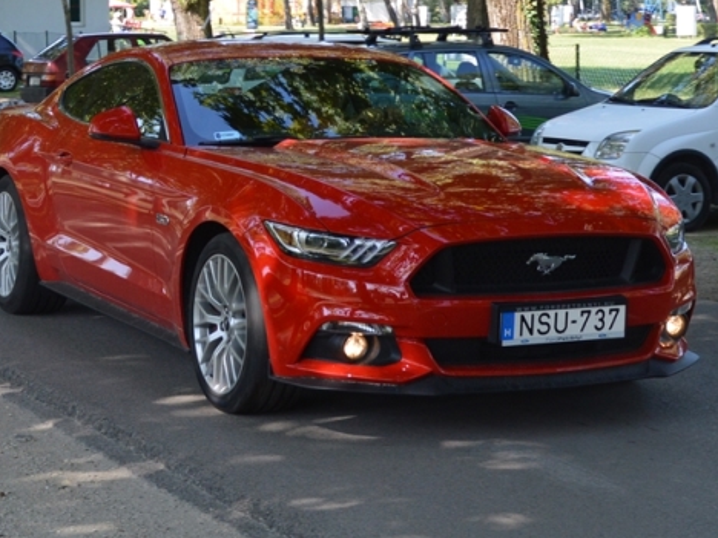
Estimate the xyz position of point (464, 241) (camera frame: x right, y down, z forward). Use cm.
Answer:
(41, -11, 675)

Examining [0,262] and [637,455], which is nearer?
[637,455]

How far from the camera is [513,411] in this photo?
24.5ft

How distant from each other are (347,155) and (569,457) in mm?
1773

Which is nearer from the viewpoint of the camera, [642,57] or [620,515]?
[620,515]

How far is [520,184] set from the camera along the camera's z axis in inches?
285

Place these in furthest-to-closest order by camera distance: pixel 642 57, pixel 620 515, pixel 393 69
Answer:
pixel 642 57
pixel 393 69
pixel 620 515

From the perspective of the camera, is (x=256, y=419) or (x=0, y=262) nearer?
(x=256, y=419)

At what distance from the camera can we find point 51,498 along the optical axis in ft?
20.2

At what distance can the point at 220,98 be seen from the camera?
27.3 feet

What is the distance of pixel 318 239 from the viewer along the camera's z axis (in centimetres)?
690

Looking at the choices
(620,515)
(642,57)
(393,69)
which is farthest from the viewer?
(642,57)

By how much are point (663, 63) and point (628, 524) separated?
1038 centimetres

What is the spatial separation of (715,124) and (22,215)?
712 centimetres

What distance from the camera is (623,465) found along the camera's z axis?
656 cm

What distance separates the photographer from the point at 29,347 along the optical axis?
8961 mm

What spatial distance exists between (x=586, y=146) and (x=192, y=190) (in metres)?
7.53

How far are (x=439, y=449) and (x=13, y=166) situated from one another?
13.3 ft

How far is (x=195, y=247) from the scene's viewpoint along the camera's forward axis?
7.63m

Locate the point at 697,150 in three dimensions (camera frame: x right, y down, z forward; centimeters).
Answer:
(291, -101, 1464)

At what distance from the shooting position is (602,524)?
19.0 feet

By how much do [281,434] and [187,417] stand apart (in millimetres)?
510

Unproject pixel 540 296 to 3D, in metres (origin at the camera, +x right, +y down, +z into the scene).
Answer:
(0.73, 0.11, 6.89)
